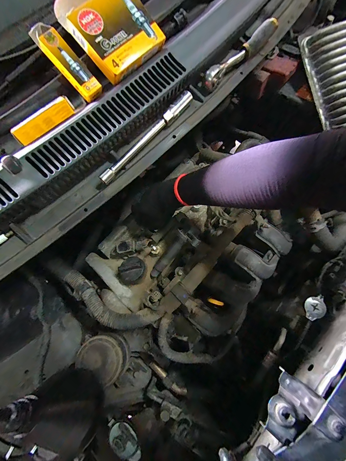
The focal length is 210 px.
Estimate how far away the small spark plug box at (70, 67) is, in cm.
29.4
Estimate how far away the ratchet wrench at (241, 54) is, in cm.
37.1
